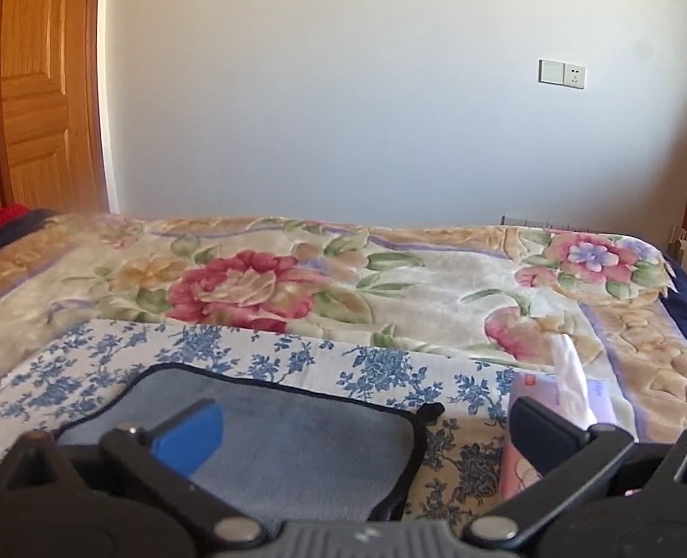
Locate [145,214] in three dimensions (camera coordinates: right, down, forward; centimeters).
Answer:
(-92.7, -30.5, 188.3)

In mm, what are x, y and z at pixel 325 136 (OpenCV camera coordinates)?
(-70, -525, 1552)

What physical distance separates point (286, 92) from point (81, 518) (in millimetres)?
1648

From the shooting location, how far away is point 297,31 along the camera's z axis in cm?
141.1

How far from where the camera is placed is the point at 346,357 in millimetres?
462

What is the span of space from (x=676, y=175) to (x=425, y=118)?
981mm

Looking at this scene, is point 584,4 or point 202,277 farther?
point 584,4

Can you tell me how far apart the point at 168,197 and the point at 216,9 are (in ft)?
2.753

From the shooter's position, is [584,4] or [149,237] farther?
[584,4]

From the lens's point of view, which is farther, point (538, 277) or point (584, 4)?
point (584, 4)

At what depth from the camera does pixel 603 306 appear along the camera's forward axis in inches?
23.55

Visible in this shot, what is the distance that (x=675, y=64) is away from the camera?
3.570 feet

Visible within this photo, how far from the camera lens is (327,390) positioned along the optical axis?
423mm

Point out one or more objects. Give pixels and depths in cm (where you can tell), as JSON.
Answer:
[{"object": "blue-flowered cloth", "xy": [71, 372], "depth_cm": 43.4}, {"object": "tissue pack", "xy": [553, 400]}, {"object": "grey towel", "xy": [301, 443], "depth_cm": 34.0}]

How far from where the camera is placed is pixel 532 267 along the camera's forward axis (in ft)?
2.339

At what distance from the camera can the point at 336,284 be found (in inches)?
27.22

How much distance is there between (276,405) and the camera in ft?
1.268

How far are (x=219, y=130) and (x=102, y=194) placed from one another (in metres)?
0.662
